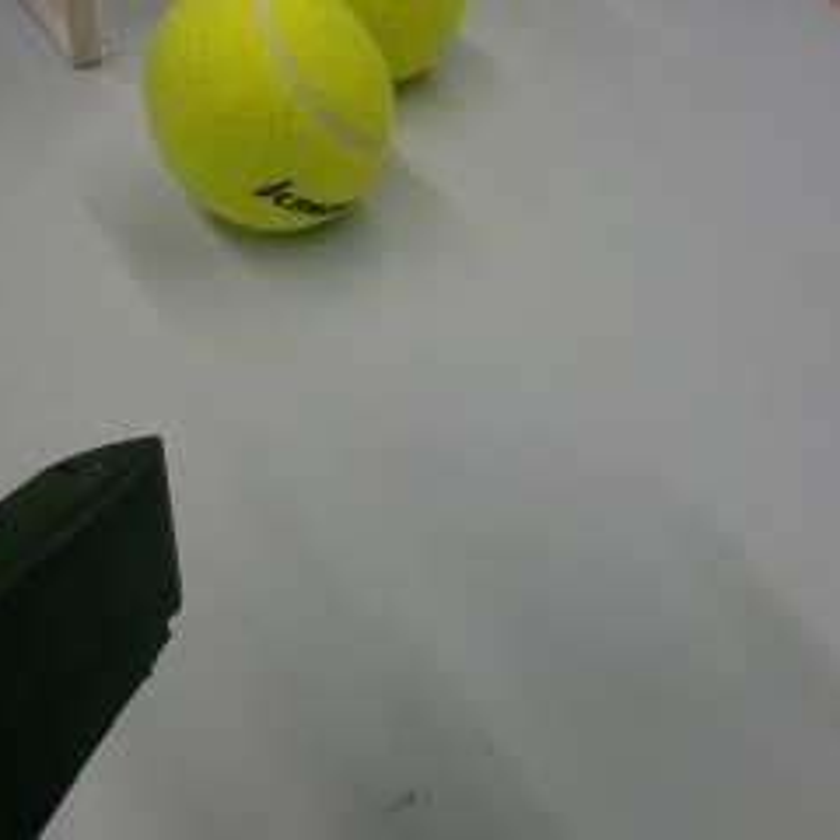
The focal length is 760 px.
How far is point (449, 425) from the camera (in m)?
0.196
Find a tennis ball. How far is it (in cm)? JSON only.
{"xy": [264, 92], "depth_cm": 18.2}
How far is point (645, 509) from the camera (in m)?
0.189
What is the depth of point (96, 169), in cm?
23.9
